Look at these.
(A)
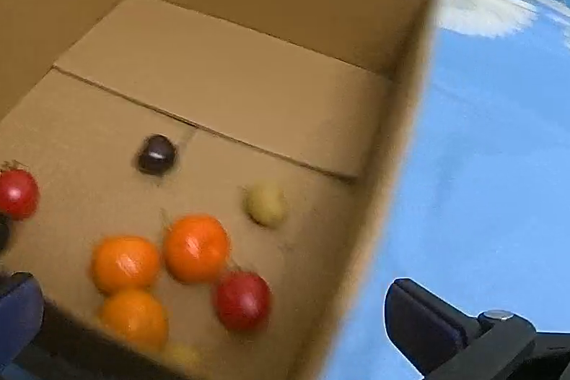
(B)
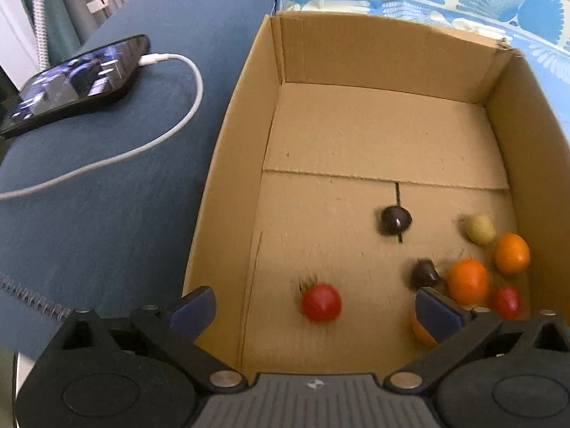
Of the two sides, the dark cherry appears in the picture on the right.
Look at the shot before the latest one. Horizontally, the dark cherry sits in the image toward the left.
